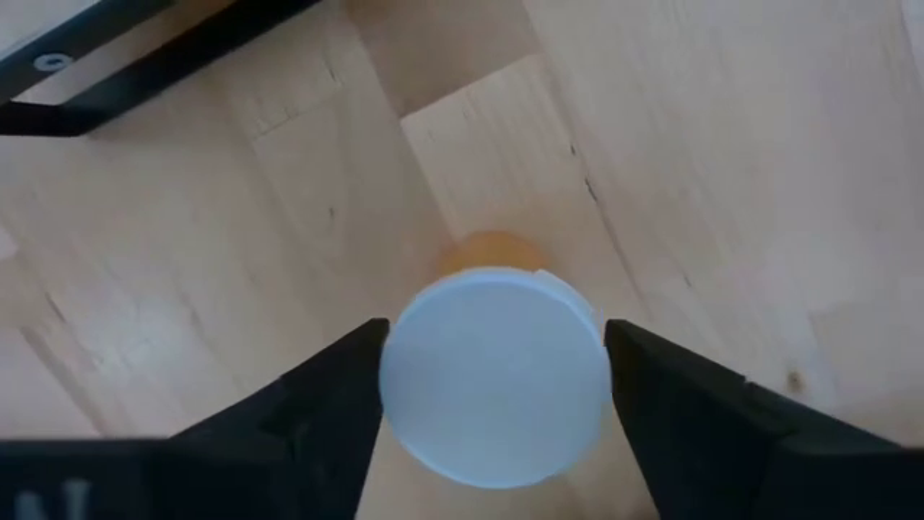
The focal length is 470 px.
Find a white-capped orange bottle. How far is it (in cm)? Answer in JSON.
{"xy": [494, 374], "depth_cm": 9.1}
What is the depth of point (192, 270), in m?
0.165
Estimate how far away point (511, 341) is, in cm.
8.9
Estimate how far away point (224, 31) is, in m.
0.142
